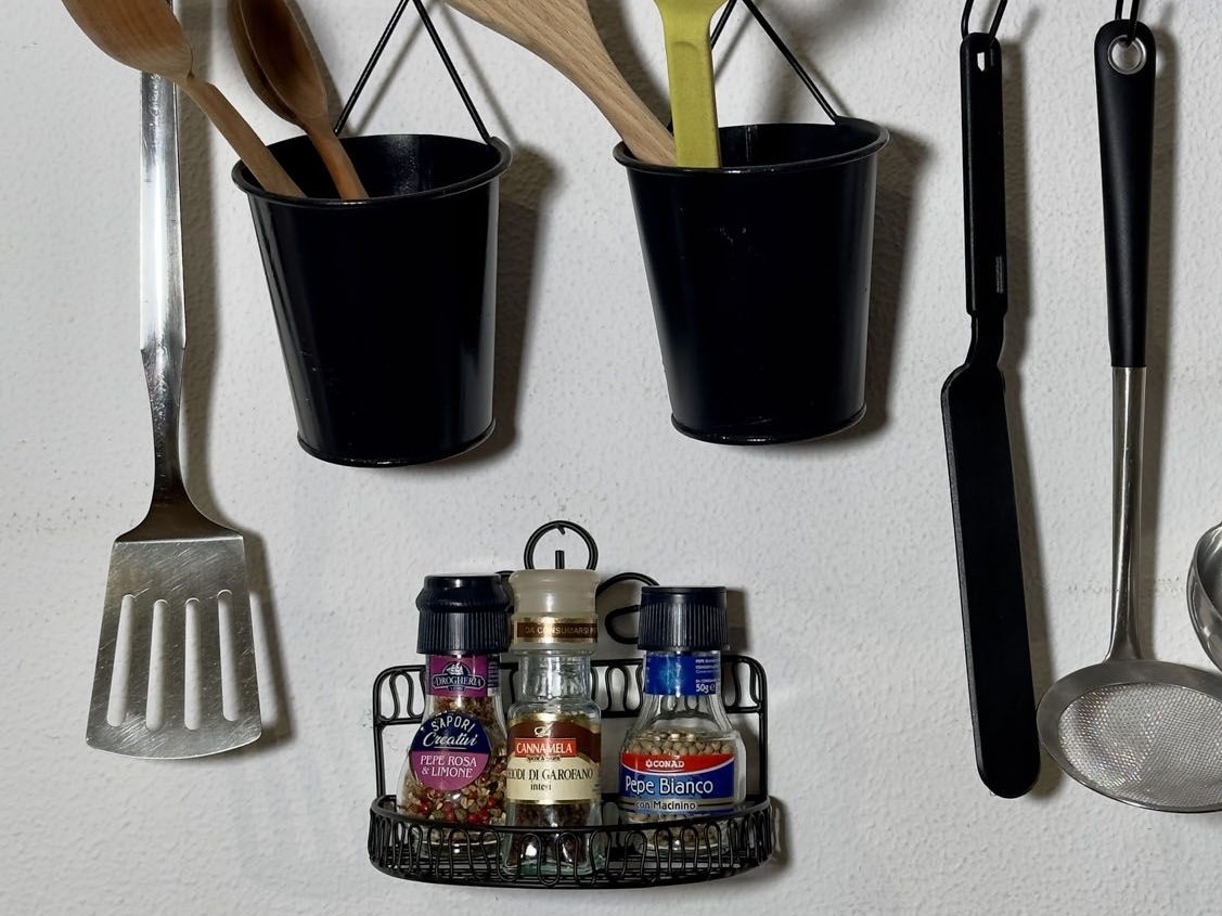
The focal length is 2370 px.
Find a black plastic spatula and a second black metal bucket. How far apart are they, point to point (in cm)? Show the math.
Black plastic spatula: at (989, 460), depth ≈ 92.7 cm
Second black metal bucket: at (387, 296), depth ≈ 86.6 cm
Offset across the image ≈ 23.4 cm
Depth offset = 92.7 - 86.6 = 6.1 cm
Total distance = √(offset across the image² + depth offset²) = √(23.4² + 6.1²) = 24.2 cm
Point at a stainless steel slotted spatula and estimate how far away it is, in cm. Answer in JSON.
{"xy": [175, 538], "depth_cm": 93.3}
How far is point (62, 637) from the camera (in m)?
0.965
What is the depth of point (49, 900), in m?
0.964
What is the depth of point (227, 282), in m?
0.966
